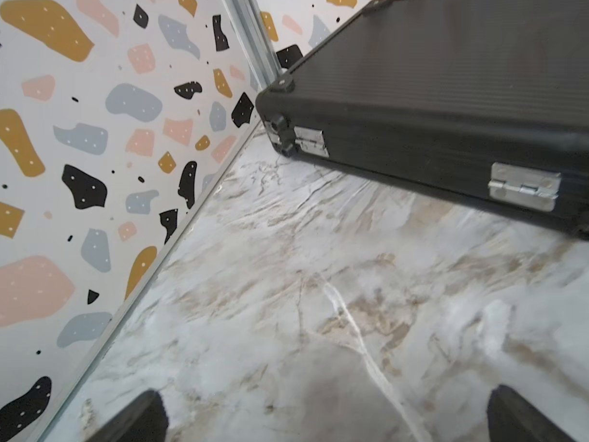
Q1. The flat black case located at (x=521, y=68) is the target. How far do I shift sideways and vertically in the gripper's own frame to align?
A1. It's 11.8 centimeters right and 7.5 centimeters up in the gripper's frame.

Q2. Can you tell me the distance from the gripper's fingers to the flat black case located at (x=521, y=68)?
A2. I'd put it at 20.7 centimeters.

